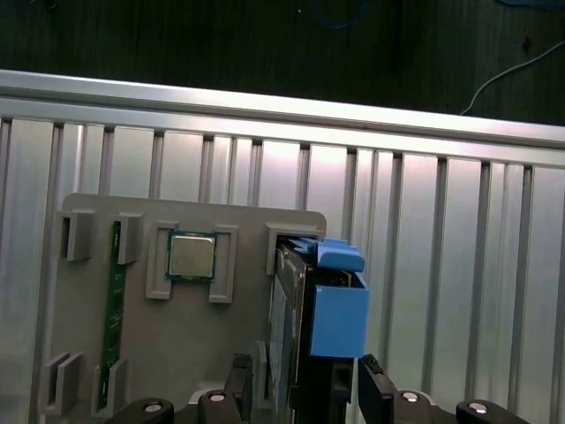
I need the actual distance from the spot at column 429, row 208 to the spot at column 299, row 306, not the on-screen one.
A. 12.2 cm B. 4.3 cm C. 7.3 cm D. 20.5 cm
D.

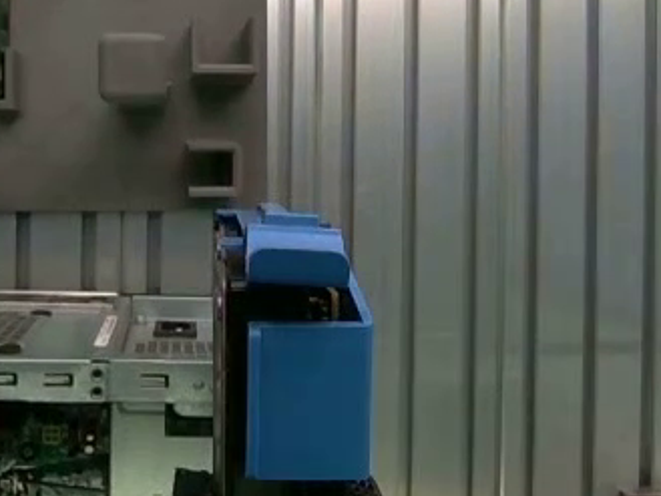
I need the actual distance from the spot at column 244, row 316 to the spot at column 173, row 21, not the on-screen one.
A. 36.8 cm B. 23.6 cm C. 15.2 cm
A.

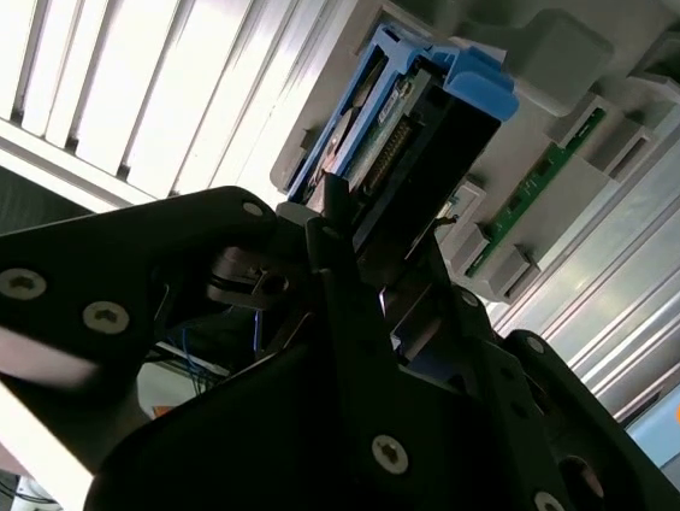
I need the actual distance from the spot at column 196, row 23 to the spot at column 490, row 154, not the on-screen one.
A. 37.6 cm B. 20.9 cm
B.

